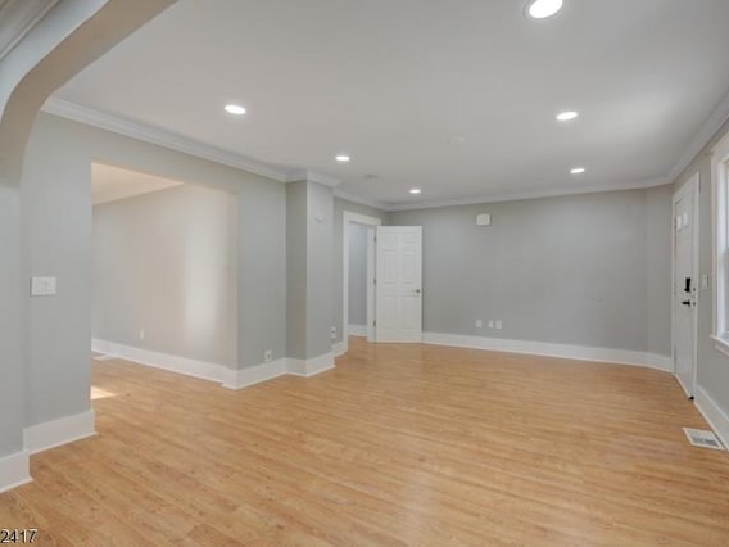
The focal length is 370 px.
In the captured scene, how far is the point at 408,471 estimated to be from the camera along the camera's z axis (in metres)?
2.36

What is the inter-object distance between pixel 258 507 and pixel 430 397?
2.14 m

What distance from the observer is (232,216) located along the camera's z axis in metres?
4.22

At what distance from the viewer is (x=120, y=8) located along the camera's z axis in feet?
4.60

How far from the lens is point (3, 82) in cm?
211

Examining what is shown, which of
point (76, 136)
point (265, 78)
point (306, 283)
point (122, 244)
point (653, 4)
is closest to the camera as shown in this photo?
point (653, 4)

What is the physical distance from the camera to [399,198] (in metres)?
6.29

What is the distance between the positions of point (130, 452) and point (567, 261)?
568cm

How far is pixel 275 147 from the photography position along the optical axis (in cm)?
372

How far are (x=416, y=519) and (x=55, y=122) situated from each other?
3606mm

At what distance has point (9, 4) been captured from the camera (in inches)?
71.8

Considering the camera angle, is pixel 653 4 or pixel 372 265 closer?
pixel 653 4

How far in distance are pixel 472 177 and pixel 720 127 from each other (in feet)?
8.08

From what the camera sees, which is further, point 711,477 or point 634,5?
point 711,477

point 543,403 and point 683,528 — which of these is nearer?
point 683,528

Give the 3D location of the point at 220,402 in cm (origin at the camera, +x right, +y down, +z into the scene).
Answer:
(-143, 128, 370)

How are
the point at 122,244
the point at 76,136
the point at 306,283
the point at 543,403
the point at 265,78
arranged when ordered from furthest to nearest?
the point at 122,244 → the point at 306,283 → the point at 543,403 → the point at 76,136 → the point at 265,78

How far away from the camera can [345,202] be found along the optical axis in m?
5.94

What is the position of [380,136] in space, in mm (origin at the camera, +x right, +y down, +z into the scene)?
(154, -1263, 3383)

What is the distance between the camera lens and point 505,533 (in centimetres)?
177

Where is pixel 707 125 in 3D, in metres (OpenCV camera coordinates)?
(2.90, -1.25, 2.98)

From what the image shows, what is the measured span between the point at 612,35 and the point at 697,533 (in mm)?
2547

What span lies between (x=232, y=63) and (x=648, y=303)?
563 centimetres
